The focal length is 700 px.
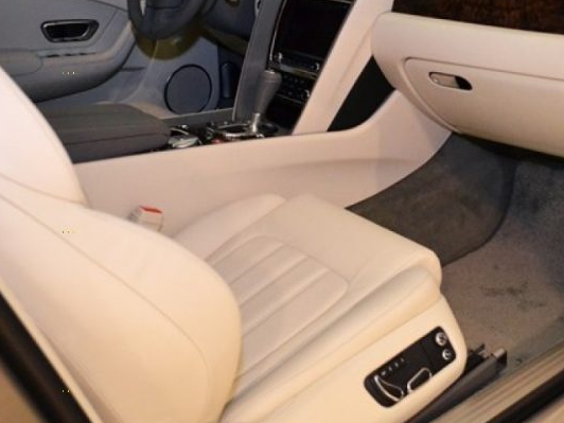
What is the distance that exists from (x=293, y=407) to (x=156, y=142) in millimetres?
718

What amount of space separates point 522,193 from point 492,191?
0.32 feet

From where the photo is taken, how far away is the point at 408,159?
6.37 ft

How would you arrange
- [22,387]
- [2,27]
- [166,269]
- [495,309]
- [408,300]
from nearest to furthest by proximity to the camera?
1. [22,387]
2. [166,269]
3. [408,300]
4. [495,309]
5. [2,27]

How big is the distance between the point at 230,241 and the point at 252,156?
31 centimetres

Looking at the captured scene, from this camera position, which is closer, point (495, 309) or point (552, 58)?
point (552, 58)

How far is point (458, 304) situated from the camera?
1743mm

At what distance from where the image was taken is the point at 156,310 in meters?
0.75

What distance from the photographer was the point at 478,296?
177 centimetres

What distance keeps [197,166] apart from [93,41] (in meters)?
1.02

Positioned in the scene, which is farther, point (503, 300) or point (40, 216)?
point (503, 300)

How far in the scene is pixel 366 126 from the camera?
1829 mm

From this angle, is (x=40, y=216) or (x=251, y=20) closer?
(x=40, y=216)

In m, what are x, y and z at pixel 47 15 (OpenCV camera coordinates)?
(-0.76, -0.63, 2.24)

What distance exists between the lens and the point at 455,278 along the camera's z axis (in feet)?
6.02

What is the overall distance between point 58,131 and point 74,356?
775 millimetres

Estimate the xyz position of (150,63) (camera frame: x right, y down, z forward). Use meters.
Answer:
(-0.45, -0.51, 2.37)

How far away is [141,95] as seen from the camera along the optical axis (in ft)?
7.79

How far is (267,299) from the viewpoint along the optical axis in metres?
1.19

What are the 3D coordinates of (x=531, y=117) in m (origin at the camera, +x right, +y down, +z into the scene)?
(0.55, -0.21, 1.56)

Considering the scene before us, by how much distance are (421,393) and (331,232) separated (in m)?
0.34

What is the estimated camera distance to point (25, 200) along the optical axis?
0.65 metres

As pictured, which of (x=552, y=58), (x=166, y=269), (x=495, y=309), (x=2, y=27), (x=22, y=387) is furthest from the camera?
(x=2, y=27)
